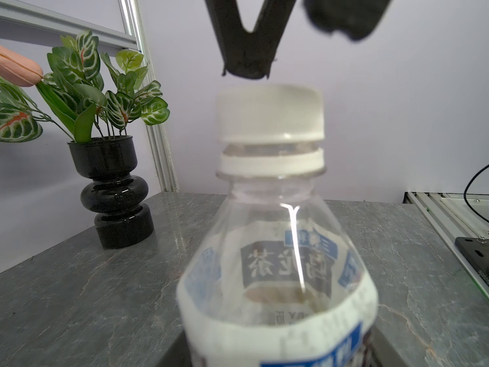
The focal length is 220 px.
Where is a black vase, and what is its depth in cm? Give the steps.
Pixel: (104, 158)
Opposite edges: (102, 138), (126, 246)
Apparent size = √((126 − 102)² + (246 − 138)²) = 111 px
True size ≈ 18.0 cm
Distance = focal length × true size / apparent size = 220 × 18.0 / 111 = 35.7 cm
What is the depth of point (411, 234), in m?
0.391
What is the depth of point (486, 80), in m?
0.473
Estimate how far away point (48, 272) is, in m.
0.348
